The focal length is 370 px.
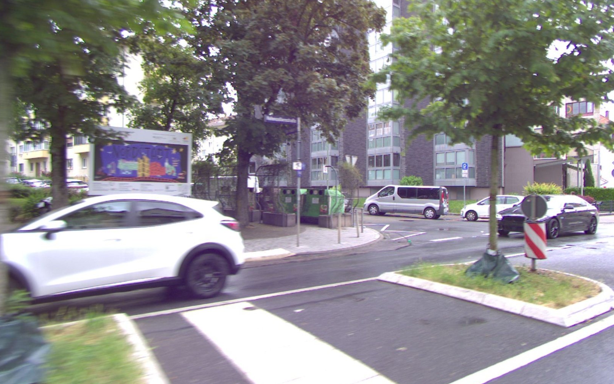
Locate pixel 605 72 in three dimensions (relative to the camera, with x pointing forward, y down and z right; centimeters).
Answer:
(461, -139, 363)

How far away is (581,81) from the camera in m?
4.82

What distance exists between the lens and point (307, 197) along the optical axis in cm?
1690

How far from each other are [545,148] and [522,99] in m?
1.93

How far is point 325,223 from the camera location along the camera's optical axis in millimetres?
15402

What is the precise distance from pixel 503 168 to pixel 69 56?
33.3 m

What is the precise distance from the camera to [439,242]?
35.8 feet

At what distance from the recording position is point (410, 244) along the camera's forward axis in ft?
35.8

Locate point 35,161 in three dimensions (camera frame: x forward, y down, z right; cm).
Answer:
(5922, -464, -4366)

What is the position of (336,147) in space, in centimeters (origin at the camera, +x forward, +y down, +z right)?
(3464, -397, 268)

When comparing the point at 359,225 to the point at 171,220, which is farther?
the point at 359,225

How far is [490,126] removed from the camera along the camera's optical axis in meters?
5.75

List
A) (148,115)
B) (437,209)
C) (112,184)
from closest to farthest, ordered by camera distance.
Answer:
(112,184) → (148,115) → (437,209)

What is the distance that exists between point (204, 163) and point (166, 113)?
4.23 metres

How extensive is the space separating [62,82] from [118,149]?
256cm

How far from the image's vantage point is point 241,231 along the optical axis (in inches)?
233

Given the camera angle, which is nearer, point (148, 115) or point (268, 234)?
point (268, 234)

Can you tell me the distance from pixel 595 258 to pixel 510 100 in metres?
5.18

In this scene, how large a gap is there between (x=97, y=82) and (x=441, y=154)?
86.7 ft

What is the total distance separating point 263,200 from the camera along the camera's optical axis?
721 inches

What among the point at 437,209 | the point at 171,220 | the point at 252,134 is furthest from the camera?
the point at 437,209

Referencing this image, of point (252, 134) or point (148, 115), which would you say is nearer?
point (252, 134)

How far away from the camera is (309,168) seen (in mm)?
36219
